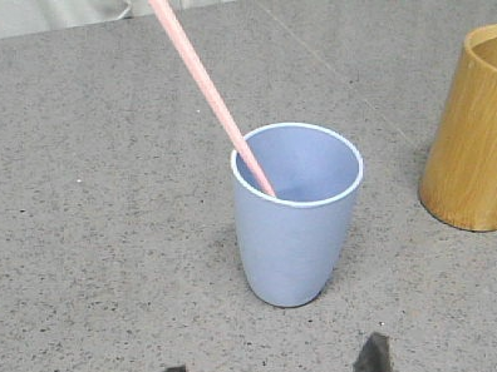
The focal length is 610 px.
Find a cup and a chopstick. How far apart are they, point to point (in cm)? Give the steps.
Cup: at (295, 212), depth ≈ 33.9 cm
Chopstick: at (208, 88), depth ≈ 33.4 cm
Difference across the image ≈ 8.2 cm
Depth difference = 33.9 - 33.4 = 0.5 cm
Distance = √(difference across the image² + depth difference²) = √(8.2² + 0.5²) = 8.2 cm
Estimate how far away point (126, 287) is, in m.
0.426
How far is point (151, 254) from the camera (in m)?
0.449
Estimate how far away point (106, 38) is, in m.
0.663
